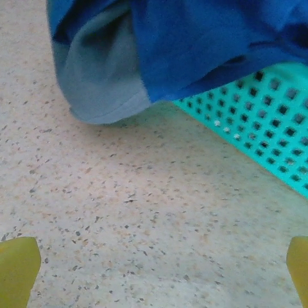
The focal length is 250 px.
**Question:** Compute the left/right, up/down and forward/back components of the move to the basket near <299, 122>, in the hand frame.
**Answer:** It's 8.3 cm right, 2.4 cm up and 7.7 cm forward.

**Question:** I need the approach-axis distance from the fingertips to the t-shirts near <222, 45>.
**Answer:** 5.9 cm from the fingertips.

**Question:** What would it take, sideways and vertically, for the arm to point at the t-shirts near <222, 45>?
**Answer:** About 2.8 cm right and 6.7 cm up.

